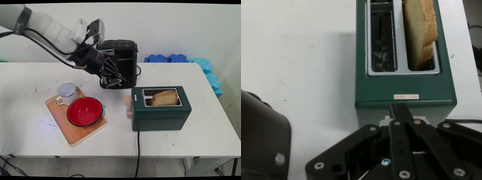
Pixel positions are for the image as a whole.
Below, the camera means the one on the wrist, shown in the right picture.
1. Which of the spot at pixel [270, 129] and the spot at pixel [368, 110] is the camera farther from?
spot at pixel [270, 129]
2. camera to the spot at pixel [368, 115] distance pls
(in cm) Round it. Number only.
31
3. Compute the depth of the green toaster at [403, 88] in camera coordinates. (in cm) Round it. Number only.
28
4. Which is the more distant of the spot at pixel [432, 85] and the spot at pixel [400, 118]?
spot at pixel [432, 85]
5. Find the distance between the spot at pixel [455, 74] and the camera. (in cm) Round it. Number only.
47
